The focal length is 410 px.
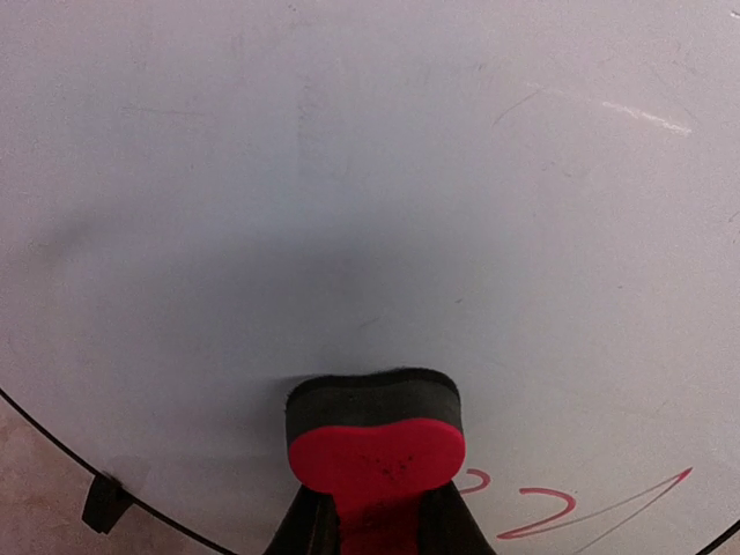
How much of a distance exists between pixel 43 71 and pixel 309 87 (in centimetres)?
7.5

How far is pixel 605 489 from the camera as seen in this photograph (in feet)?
0.295

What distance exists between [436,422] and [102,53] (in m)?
0.105

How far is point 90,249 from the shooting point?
87 mm

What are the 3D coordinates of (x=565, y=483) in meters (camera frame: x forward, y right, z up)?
(0.091, 0.052, -0.055)

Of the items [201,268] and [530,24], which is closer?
[530,24]

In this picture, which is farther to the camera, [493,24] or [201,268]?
[201,268]

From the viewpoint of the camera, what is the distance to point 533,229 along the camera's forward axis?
0.221ft

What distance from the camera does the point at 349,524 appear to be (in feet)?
0.259

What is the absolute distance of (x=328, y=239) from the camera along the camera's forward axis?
0.245 ft

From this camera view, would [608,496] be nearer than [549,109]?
No

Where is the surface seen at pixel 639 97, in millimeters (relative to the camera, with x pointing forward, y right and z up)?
(54, 46, 31)

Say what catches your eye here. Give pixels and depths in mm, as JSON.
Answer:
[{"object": "eraser", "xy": [374, 434], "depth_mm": 71}]

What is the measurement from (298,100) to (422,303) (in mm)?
43

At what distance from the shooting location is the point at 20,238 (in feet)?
0.300

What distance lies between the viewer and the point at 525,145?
0.203 ft

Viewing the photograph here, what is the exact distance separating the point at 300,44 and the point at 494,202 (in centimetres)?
4.3

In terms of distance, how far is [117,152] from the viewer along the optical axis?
7.5 cm
